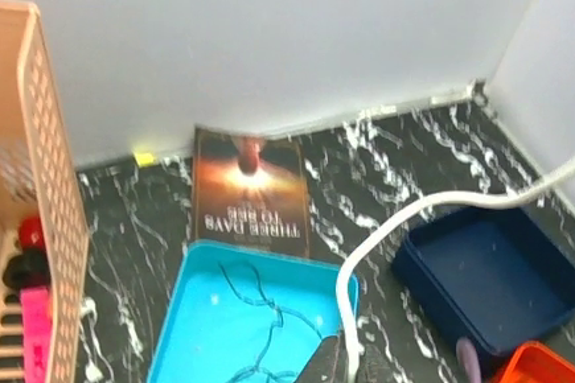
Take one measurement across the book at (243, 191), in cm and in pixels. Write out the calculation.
True size ~ 14.1 cm
Edge pixels: (193, 184), (307, 200)
Size in the image = sqrt((307 - 193)**2 + (200 - 184)**2) = 115 px
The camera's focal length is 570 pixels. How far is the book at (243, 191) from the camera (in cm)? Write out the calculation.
Depth = focal length * true size / size in the image = 570 * 14.1 / 115 = 69.9 cm
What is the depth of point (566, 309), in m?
0.731
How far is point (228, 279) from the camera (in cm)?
64.0
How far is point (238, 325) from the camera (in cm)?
61.5
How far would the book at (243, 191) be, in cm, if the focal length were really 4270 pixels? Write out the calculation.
Depth = focal length * true size / size in the image = 4270 * 14.1 / 115 = 523.5 cm
